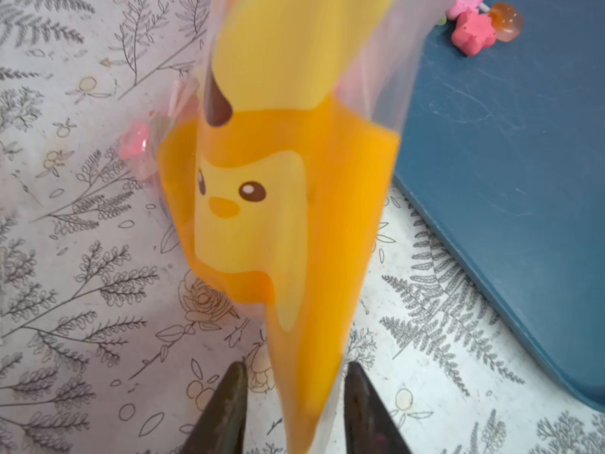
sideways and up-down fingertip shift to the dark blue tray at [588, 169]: Right by 0.159 m and up by 0.015 m
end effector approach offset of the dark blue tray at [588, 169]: 0.102 m
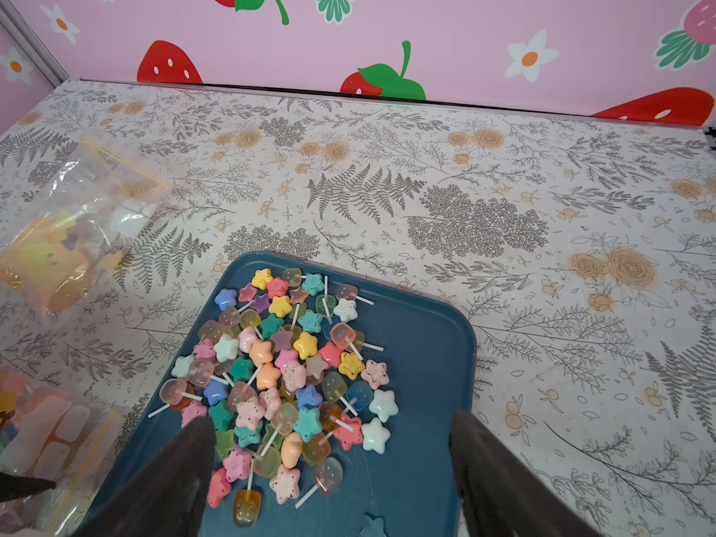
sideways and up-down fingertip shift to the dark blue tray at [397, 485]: Right by 0.051 m and down by 0.164 m
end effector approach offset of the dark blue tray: 0.077 m
